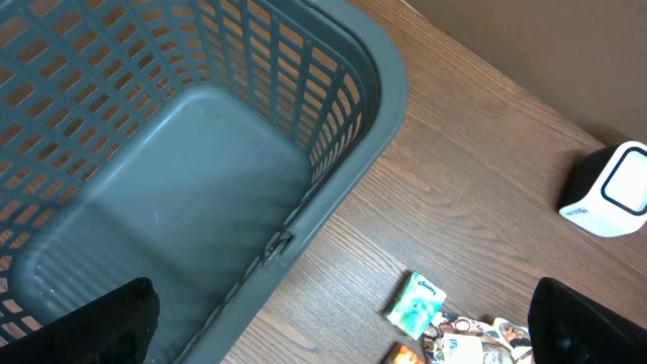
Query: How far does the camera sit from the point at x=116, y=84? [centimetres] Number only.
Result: 37.1
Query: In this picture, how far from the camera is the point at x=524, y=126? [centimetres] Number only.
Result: 55.0
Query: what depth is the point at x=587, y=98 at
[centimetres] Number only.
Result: 51.7
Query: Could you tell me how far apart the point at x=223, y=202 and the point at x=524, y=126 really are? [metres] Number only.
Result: 0.500
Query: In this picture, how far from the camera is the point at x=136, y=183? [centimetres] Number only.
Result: 43.6
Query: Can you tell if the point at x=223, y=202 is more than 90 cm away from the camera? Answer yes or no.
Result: no
